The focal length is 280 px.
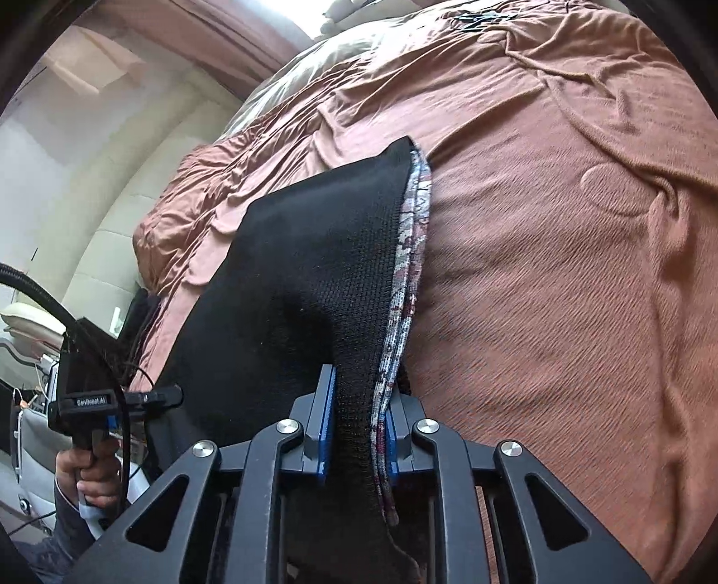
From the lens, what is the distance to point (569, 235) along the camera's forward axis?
13.1 centimetres

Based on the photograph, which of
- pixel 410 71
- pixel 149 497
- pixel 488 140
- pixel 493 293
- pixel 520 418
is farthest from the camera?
pixel 410 71

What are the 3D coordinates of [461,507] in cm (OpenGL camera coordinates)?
(2.3, -4.6, -4.6)

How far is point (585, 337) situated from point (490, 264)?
72 mm

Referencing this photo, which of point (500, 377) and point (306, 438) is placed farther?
point (500, 377)

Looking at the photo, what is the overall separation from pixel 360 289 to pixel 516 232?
0.338 ft

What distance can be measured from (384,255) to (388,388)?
6.5 centimetres

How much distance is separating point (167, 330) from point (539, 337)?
57.9cm

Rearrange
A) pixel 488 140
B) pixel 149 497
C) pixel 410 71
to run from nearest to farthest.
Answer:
pixel 149 497 → pixel 488 140 → pixel 410 71

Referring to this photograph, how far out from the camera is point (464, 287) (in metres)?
0.162

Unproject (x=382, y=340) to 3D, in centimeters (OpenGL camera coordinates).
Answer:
(1.0, -1.9, -11.7)

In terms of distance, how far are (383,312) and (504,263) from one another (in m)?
0.084

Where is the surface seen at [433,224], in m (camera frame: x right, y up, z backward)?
(0.053, 0.048, -0.198)

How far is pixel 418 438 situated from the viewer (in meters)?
0.075

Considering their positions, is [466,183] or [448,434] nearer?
[448,434]

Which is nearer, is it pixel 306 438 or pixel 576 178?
pixel 306 438

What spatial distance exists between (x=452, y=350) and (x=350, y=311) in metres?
0.061

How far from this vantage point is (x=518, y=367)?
12.1 centimetres

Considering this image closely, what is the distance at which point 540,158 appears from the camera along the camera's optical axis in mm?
165

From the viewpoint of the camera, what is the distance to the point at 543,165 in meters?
0.161

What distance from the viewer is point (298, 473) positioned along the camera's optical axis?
64 millimetres

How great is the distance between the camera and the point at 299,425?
7.9cm

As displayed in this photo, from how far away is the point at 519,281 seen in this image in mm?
141
